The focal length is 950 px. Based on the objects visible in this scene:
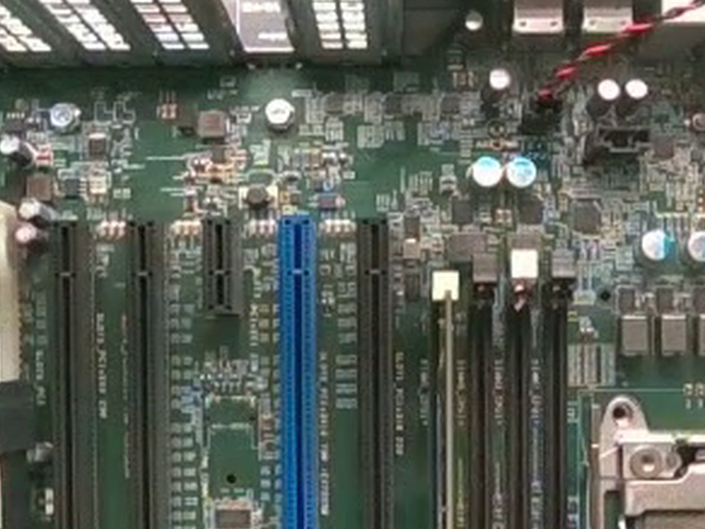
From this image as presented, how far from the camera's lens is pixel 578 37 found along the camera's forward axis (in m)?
0.262

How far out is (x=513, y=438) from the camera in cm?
25.3

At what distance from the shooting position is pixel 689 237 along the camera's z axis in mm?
254

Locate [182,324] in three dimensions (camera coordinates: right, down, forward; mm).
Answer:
(-46, 17, 264)

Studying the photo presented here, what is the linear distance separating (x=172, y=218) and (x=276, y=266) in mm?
31

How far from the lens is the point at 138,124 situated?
270 mm

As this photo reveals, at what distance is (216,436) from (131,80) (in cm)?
10.0

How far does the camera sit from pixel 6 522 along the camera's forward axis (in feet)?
0.801

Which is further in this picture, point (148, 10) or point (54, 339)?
point (54, 339)

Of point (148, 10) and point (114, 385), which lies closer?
point (148, 10)

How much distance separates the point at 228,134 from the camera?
267mm

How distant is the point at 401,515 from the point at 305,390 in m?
0.044

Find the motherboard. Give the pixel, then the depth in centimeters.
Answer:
(365, 158), 26.6 centimeters

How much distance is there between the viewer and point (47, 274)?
10.46 inches

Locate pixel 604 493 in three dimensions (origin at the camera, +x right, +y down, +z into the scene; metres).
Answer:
(0.069, 0.062, 0.251)

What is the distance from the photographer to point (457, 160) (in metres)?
0.265

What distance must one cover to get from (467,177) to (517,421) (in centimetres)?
6.8
